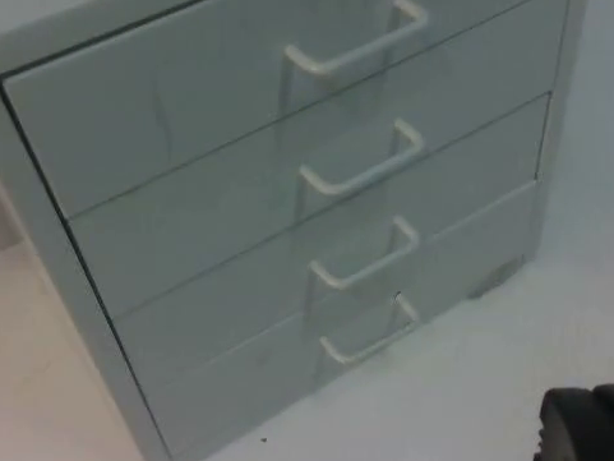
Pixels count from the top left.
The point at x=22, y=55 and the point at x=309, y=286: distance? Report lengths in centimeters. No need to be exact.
25 cm

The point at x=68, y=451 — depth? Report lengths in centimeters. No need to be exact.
55 cm

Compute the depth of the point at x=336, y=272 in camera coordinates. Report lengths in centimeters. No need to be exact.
50 cm

